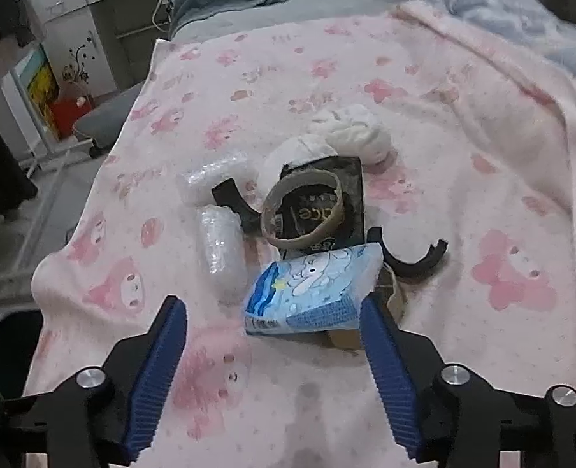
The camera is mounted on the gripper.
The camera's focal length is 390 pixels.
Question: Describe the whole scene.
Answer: A small pile of mixed items, including crumpled white pieces, a roll of tape and a light blue packet, sits on pale pink fabric with a darker pink pattern. Two dark gripper fingers reach in from the bottom of the view. Parts of a grey surface and some dark objects show around the edges.

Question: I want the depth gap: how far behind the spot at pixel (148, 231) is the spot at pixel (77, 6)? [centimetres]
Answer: 100.3 cm

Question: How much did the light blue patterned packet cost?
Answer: Can't tell from the photo.

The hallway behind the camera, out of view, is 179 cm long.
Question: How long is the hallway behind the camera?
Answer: The hallway is 179 cm long.

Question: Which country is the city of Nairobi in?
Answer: Kenya

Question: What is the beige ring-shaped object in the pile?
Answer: It looks like a roll of tape.

